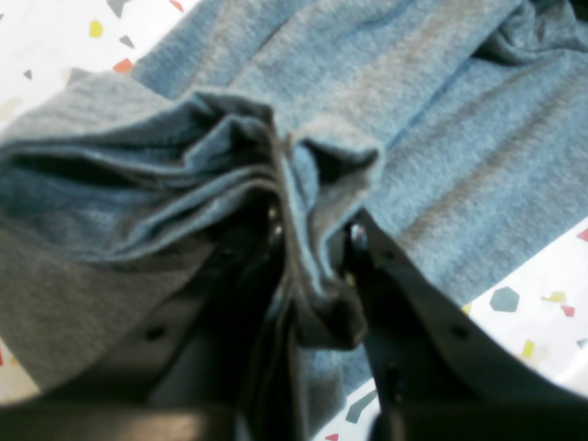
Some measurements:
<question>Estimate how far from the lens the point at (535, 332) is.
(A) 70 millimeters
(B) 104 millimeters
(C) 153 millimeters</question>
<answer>C</answer>
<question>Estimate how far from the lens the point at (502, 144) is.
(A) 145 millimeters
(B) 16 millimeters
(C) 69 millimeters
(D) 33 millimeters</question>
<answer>A</answer>
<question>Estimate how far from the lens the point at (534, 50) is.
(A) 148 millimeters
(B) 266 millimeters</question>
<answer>A</answer>
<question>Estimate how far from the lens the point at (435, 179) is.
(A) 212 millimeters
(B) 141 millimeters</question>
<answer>B</answer>
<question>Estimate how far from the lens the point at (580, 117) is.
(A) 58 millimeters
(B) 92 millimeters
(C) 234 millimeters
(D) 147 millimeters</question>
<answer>D</answer>
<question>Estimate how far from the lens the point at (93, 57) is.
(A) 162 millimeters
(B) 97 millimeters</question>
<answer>A</answer>
